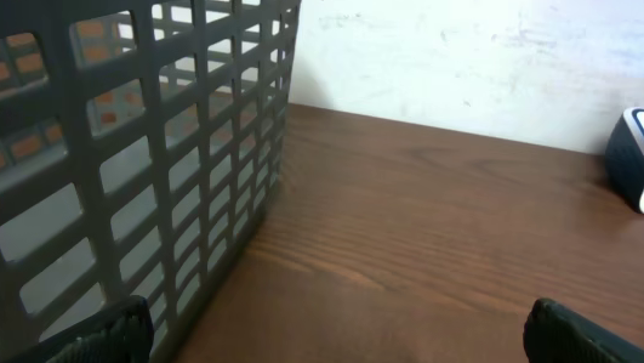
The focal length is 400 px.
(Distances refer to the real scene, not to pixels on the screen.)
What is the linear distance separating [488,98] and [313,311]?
0.41 metres

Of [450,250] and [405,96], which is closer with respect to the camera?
[450,250]

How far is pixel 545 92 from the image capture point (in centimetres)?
52.5

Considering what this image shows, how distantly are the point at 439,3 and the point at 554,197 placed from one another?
0.28 meters

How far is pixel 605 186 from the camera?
470 millimetres

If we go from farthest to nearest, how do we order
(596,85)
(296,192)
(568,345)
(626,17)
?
(596,85) → (626,17) → (296,192) → (568,345)

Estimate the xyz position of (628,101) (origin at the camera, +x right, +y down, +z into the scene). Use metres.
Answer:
(0.407, -0.106, 0.502)

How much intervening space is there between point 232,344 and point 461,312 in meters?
0.17

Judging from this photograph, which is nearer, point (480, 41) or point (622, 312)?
point (622, 312)

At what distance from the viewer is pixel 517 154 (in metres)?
0.53

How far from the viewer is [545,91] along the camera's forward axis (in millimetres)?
524

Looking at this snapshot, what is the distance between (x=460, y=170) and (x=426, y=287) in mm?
208

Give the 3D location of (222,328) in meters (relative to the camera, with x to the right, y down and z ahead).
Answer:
(-0.070, 0.103, 0.278)

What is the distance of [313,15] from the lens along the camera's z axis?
561 millimetres

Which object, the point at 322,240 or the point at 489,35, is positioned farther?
the point at 489,35

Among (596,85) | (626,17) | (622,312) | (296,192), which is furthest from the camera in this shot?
(596,85)

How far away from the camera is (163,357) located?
23.5cm

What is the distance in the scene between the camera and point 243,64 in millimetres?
218

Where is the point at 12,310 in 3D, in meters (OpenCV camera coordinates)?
(-0.088, 0.037, 0.114)

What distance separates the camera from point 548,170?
0.49 m

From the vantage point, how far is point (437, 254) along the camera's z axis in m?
0.35

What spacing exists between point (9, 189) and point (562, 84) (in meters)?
0.59

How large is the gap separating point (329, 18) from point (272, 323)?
432 mm
